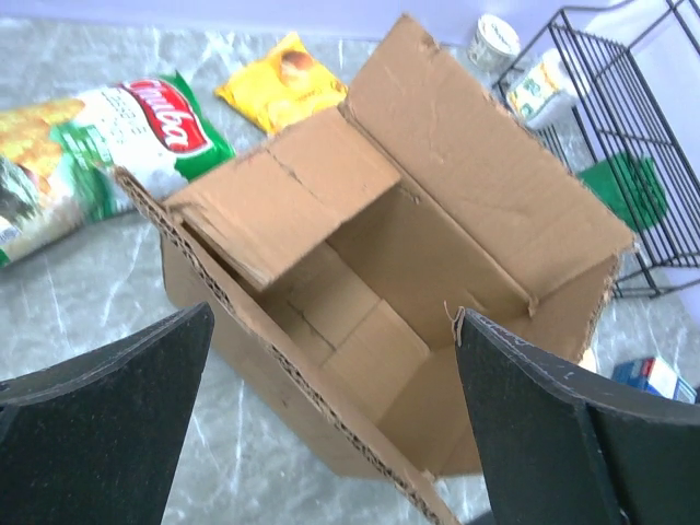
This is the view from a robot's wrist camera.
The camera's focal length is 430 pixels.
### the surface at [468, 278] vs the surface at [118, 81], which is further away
surface at [118, 81]

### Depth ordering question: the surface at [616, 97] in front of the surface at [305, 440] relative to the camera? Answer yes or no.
no

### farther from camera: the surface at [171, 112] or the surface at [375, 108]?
surface at [171, 112]

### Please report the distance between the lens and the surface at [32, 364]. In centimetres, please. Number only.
37.8

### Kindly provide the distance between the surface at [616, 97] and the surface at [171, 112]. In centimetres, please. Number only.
80.4

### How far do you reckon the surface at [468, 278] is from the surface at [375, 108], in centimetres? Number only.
17.6

